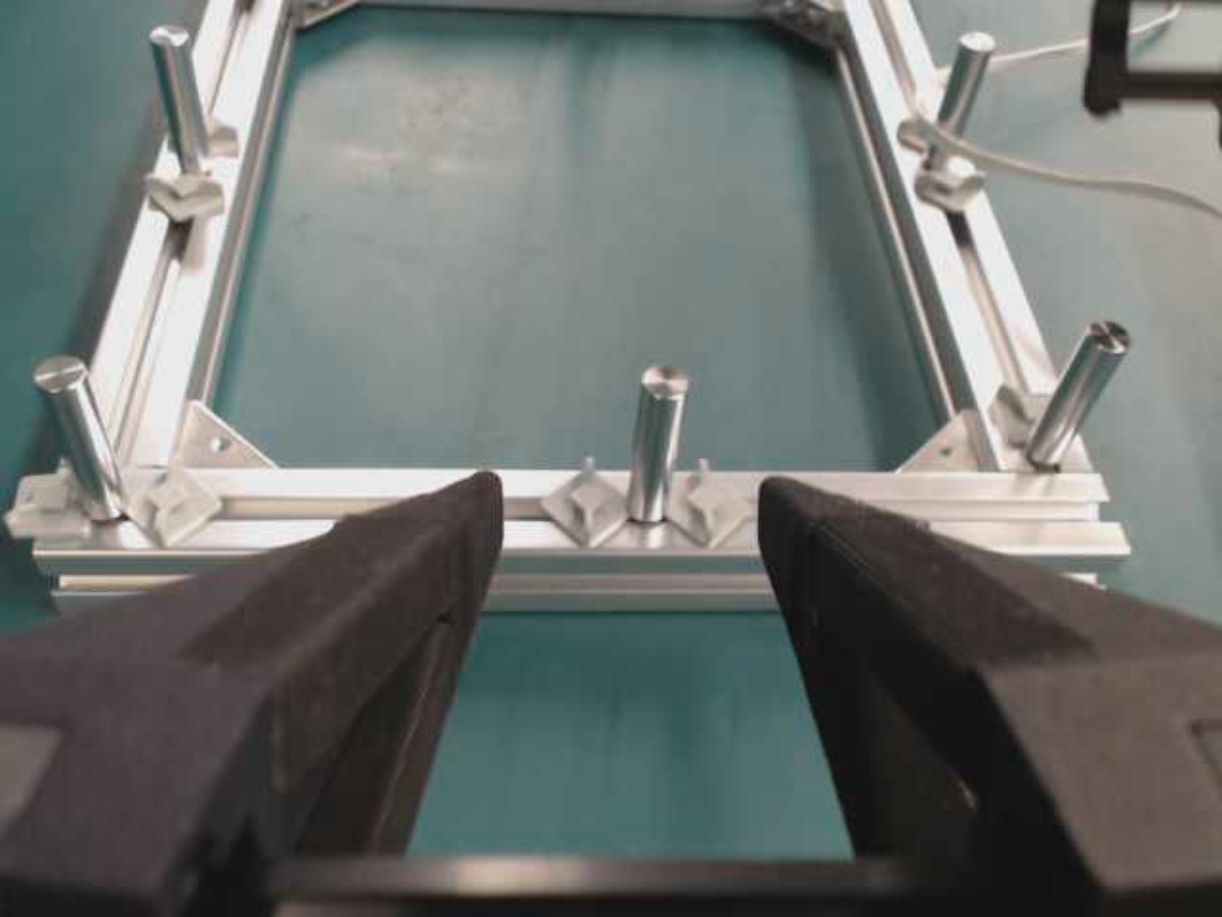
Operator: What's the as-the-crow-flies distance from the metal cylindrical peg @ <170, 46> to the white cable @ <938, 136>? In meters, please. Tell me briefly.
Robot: Around 0.273 m.
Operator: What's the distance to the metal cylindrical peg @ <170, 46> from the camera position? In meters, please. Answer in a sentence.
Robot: I'd say 0.387 m.
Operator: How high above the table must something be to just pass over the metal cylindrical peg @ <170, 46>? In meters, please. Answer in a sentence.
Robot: Its top is 0.086 m up.
